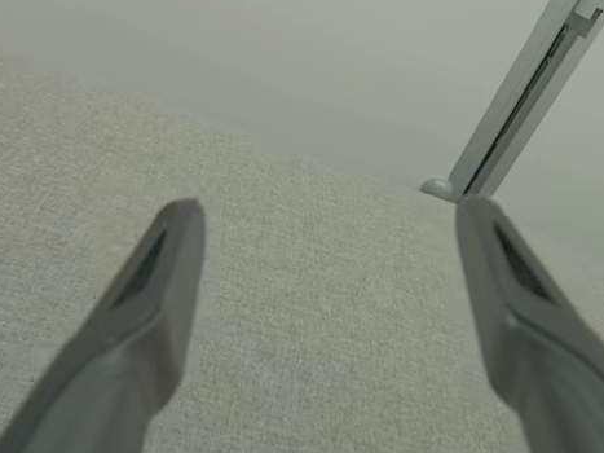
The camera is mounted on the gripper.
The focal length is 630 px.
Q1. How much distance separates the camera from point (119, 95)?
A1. 43.2 centimeters

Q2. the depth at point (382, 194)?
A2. 42.5 centimeters

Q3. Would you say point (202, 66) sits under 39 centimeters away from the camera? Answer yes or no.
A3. No

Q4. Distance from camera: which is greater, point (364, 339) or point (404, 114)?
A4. Point (404, 114)

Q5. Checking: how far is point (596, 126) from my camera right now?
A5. 74.8 centimeters

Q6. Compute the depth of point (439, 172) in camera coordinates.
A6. 80.3 centimeters

